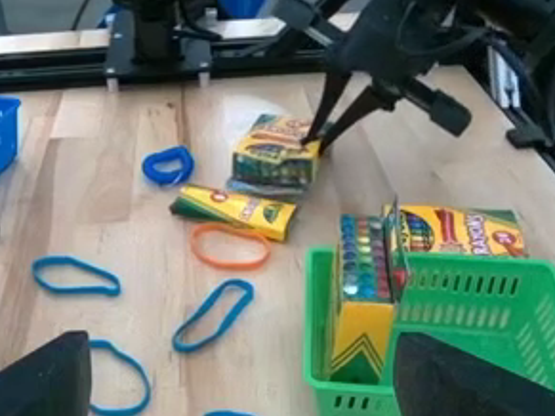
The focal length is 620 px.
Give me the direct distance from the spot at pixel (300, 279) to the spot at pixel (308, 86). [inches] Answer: 12.6 inches
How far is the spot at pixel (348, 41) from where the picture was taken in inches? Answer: 19.2 inches
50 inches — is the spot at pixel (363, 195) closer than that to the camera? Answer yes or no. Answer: Yes
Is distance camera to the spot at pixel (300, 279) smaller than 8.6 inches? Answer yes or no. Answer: No
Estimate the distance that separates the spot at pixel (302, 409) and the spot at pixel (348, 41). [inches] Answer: 10.9 inches
